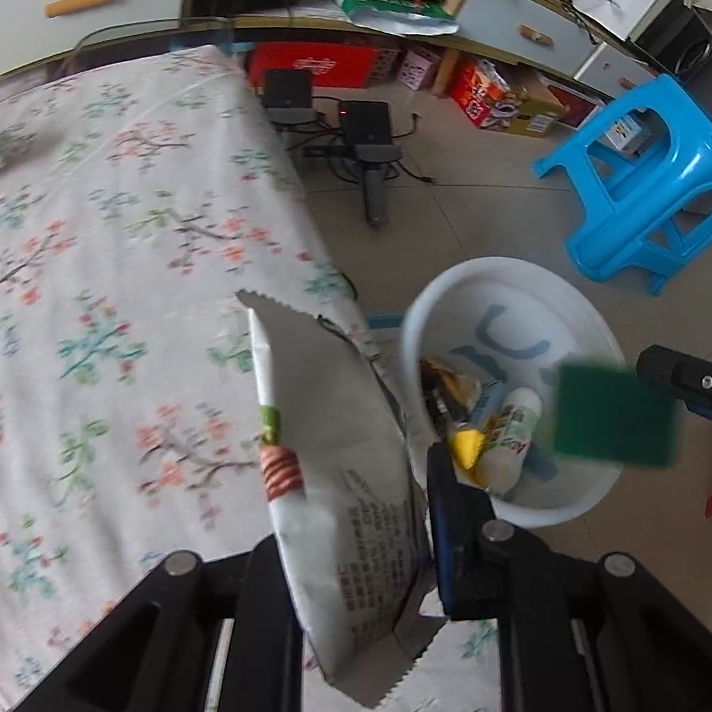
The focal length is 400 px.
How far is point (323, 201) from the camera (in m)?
0.640
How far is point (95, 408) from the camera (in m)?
0.141
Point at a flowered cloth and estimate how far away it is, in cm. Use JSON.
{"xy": [79, 438], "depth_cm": 13.3}
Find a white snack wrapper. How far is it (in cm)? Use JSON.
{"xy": [348, 506], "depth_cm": 7.0}
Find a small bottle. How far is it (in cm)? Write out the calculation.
Position in the image: (500, 462)
Endpoints: (489, 433), (528, 447)
Apparent size = √((528 − 489)² + (447 − 433)²) = 41 px
True size ≈ 3.5 cm
Depth = focal length × true size ÷ apparent size = 400 × 3.5 ÷ 41 = 34.1 cm
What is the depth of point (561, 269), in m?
0.812
